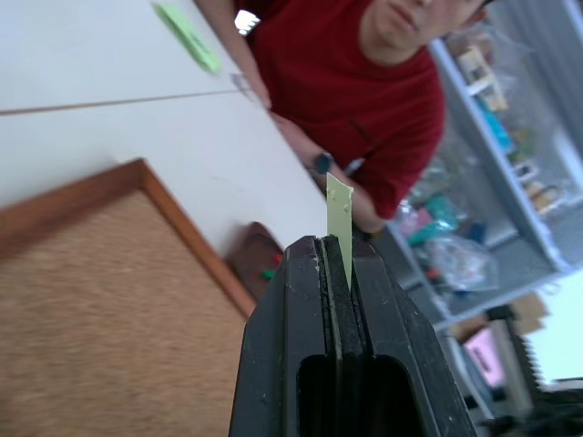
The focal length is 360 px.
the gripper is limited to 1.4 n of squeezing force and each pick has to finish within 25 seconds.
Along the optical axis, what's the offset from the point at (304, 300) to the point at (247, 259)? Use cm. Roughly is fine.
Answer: 21 centimetres
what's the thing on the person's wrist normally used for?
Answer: telling the time
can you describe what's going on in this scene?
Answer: a black gripper is holding a thin pale green strip over a white table, with a wood-framed brown board on it. a person in a red shirt is at the table, and behind them there are grey shelves full of bags and assorted items.
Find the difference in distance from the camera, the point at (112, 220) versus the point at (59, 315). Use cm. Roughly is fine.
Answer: 5 centimetres
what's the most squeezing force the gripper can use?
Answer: 1.4 n
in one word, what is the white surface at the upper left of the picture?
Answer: table
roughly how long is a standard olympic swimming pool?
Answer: an olympic swimming pool is 50 metres long.
